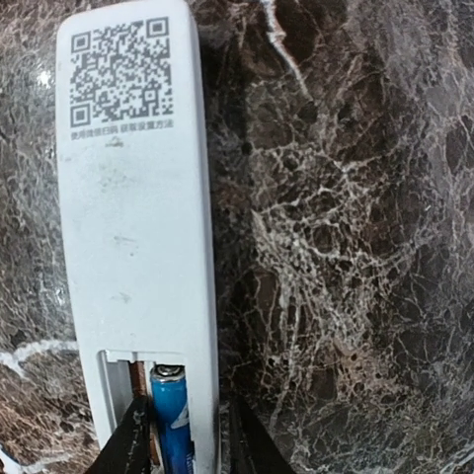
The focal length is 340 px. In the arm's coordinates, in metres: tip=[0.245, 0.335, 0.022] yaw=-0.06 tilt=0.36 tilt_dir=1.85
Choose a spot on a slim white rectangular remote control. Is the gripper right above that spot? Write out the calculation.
Slim white rectangular remote control: pixel (134, 204)
Where the gripper would land: (189, 409)
Gap right in the image ≈ -0.010 m
Gap up in the image ≈ 0.061 m
Image right, in the arm's axes = (cos(yaw), sin(yaw)) = (cos(-0.06), sin(-0.06)) = (0.998, -0.060)
Image up, in the arm's axes = (-sin(yaw), cos(yaw)) = (0.060, 0.998)
Move = gap right × image right + gap up × image up = -0.010 × (0.998, -0.060) + 0.061 × (0.060, 0.998) = (-0.006, 0.061) m
New position = tip + move = (0.245, 0.335) + (-0.006, 0.061) = (0.239, 0.396) m
Length of the move = √((-0.006)² + 0.061²) = 0.061 m
Lined up (within 0.02 m)? 0.061 ≥ 0.02, so no
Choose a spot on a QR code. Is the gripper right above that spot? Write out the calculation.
QR code: pixel (121, 73)
Where the gripper would land: (189, 409)
Gap right in the image ≈ -0.014 m
Gap up in the image ≈ 0.091 m
Image right, in the arm's axes = (cos(yaw), sin(yaw)) = (cos(-0.06), sin(-0.06)) = (0.998, -0.060)
Image up, in the arm's axes = (-sin(yaw), cos(yaw)) = (0.060, 0.998)
Move = gap right × image right + gap up × image up = -0.014 × (0.998, -0.060) + 0.091 × (0.060, 0.998) = (-0.009, 0.092) m
New position = tip + move = (0.245, 0.335) + (-0.009, 0.092) = (0.236, 0.427) m
Length of the move = √((-0.009)² + 0.092²) = 0.092 m
Lined up (within 0.02 m)? 0.092 ≥ 0.02, so no
